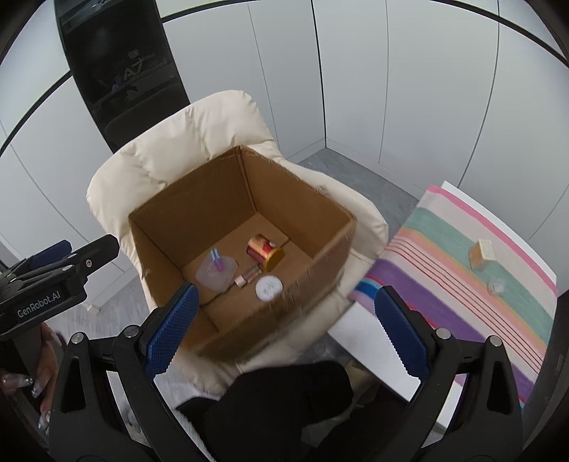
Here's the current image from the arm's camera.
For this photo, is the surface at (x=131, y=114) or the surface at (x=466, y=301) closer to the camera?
The surface at (x=466, y=301).
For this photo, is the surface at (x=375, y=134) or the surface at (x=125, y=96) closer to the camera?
The surface at (x=125, y=96).
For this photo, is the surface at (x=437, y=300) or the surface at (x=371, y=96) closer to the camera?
The surface at (x=437, y=300).
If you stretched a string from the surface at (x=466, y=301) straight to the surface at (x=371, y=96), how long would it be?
About 0.980 metres.
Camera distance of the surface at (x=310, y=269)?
About 0.246 metres.
